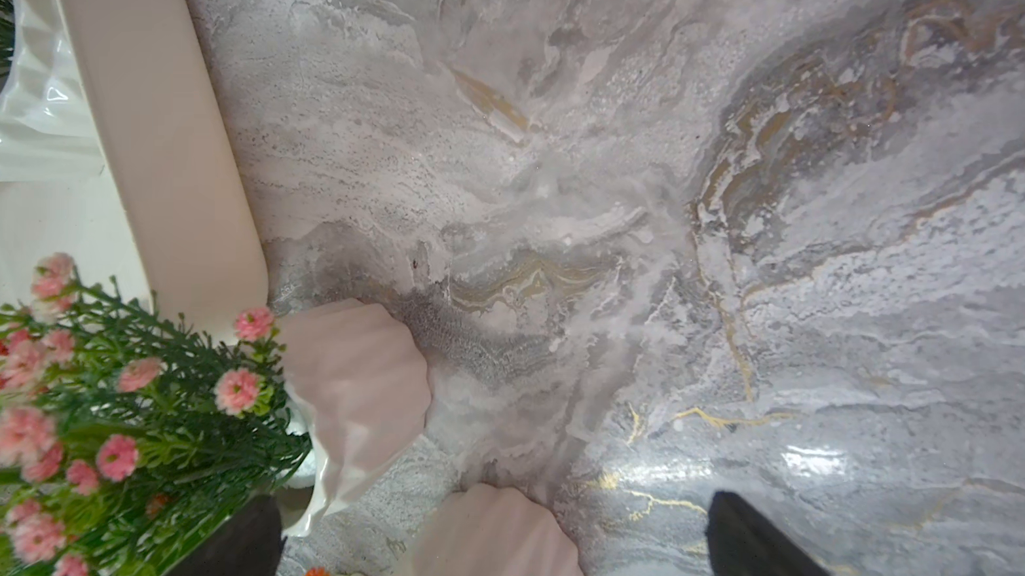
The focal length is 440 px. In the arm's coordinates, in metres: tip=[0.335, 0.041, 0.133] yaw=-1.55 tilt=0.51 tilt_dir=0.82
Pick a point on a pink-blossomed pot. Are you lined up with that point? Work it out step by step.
Pink-blossomed pot: at (354, 365)
Where the gripper would land: (589, 356)
Offset right in the picture ≈ -0.097 m
Offset up in the picture ≈ -0.002 m
Picture right, in the arm's axes = (cos(yaw), sin(yaw)) = (cos(-1.55), sin(-1.55)) = (0.021, -1.000)
Picture up, in the arm's axes = (-sin(yaw), cos(yaw)) = (1.000, 0.021)
Move = offset right · picture right + offset up · picture up = -0.097 · (0.021, -1.000) + (-0.002) · (1.000, 0.021) = (-0.004, 0.097) m
New position = tip + move = (0.335, 0.041) + (-0.004, 0.097) = (0.331, 0.138) m
Distance to move = √((-0.004)² + 0.097²) = 0.097 m
Lined up (within 0.02 m)? 0.097 ≥ 0.02, so no
